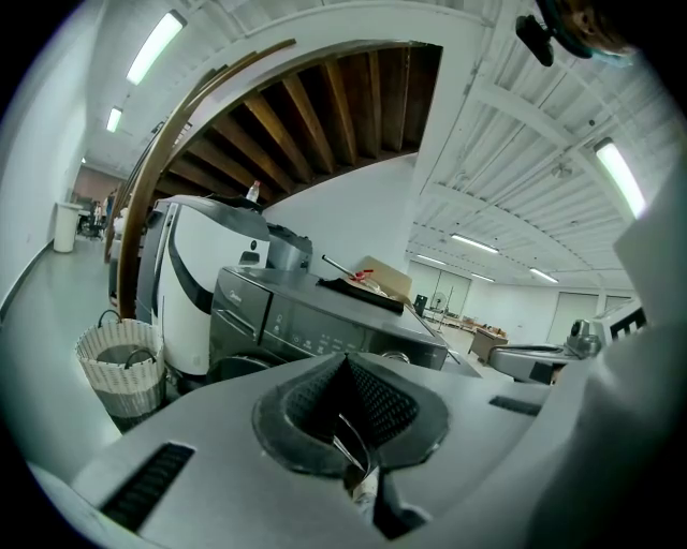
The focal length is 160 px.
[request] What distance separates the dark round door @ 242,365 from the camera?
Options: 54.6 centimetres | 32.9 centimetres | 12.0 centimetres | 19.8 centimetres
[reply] 32.9 centimetres
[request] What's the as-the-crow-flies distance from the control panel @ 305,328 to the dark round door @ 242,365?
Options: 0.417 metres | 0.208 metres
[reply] 0.208 metres
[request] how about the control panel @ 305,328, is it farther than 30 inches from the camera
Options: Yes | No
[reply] No
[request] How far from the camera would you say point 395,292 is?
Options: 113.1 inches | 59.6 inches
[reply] 59.6 inches
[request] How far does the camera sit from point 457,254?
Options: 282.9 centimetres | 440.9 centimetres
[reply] 440.9 centimetres
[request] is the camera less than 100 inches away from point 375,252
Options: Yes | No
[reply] Yes
